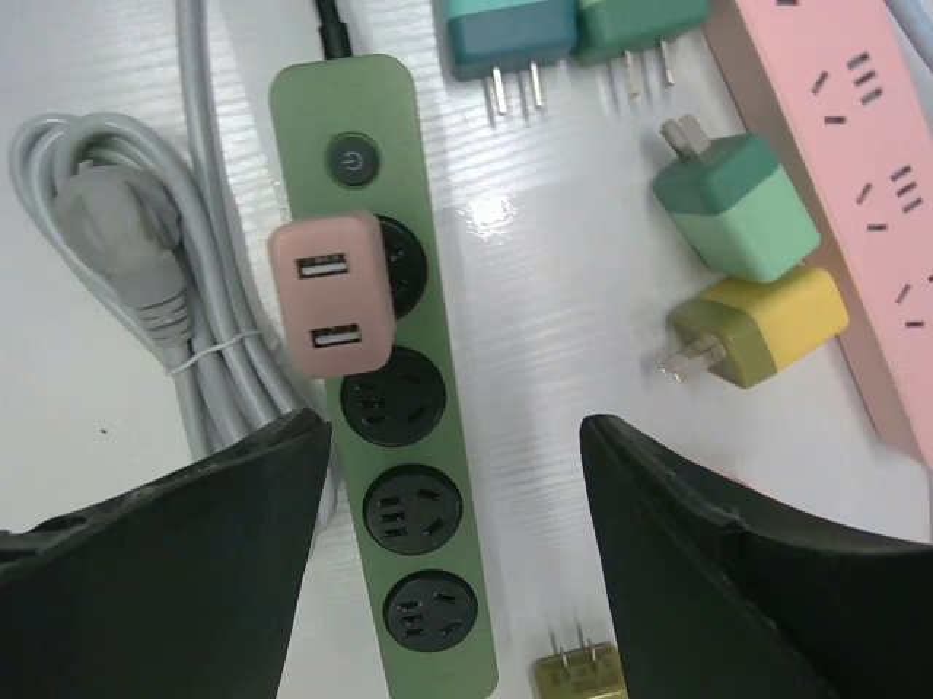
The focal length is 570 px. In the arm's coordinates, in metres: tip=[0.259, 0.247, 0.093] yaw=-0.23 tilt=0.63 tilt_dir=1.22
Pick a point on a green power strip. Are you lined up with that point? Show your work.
Green power strip: pixel (344, 115)
Where the gripper would land, going straight down: (442, 362)
Gap right in the picture ≈ -0.030 m
Gap up in the picture ≈ 0.080 m
Picture right, in the arm's axes = (cos(yaw), sin(yaw)) = (cos(-0.23), sin(-0.23)) = (0.974, -0.228)
Picture up, in the arm's axes = (-sin(yaw), cos(yaw)) = (0.228, 0.974)
Move = gap right × picture right + gap up × picture up = -0.030 × (0.974, -0.228) + 0.080 × (0.228, 0.974) = (-0.011, 0.085) m
New position = tip + move = (0.259, 0.247) + (-0.011, 0.085) = (0.248, 0.332) m
Length of the move = √((-0.011)² + 0.085²) = 0.086 m
Lined up (within 0.02 m)? 0.086 ≥ 0.02, so no
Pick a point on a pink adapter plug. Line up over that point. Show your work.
Pink adapter plug: pixel (328, 261)
Where the gripper would land, going straight down: (442, 362)
Gap right in the picture ≈ -0.031 m
Gap up in the picture ≈ 0.040 m
Picture right, in the arm's axes = (cos(yaw), sin(yaw)) = (cos(-0.23), sin(-0.23)) = (0.974, -0.228)
Picture up, in the arm's axes = (-sin(yaw), cos(yaw)) = (0.228, 0.974)
Move = gap right × picture right + gap up × picture up = -0.031 × (0.974, -0.228) + 0.040 × (0.228, 0.974) = (-0.021, 0.046) m
New position = tip + move = (0.259, 0.247) + (-0.021, 0.046) = (0.238, 0.293) m
Length of the move = √((-0.021)² + 0.046²) = 0.051 m
Lined up before the move (within 0.02 m)? 0.051 ≥ 0.02, so no
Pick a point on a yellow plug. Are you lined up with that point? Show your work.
Yellow plug: pixel (744, 331)
Where the gripper would land, going straight down: (442, 362)
Gap right in the picture ≈ 0.102 m
Gap up in the picture ≈ 0.013 m
Picture right, in the arm's axes = (cos(yaw), sin(yaw)) = (cos(-0.23), sin(-0.23)) = (0.974, -0.228)
Picture up, in the arm's axes = (-sin(yaw), cos(yaw)) = (0.228, 0.974)
Move = gap right × picture right + gap up × picture up = 0.102 × (0.974, -0.228) + 0.013 × (0.228, 0.974) = (0.102, -0.011) m
New position = tip + move = (0.259, 0.247) + (0.102, -0.011) = (0.361, 0.236) m
Length of the move = √(0.102² + (-0.011)²) = 0.103 m
Lined up (within 0.02 m)? 0.103 ≥ 0.02, so no
